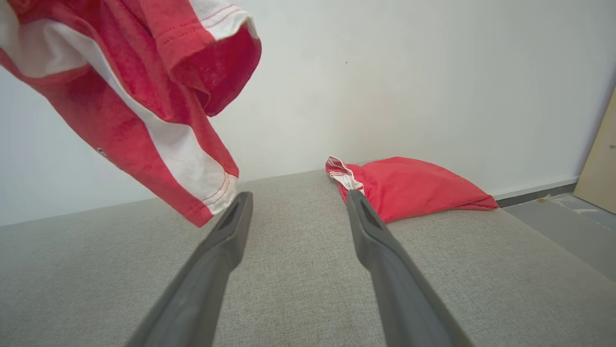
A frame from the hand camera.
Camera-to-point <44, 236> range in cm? 35.5 centimetres
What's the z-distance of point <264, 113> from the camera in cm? 58.3 centimetres
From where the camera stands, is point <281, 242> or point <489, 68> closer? Point <281, 242>
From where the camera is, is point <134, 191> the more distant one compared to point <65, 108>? Yep
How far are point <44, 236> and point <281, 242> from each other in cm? 39.5 centimetres
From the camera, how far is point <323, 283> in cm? 23.5 centimetres
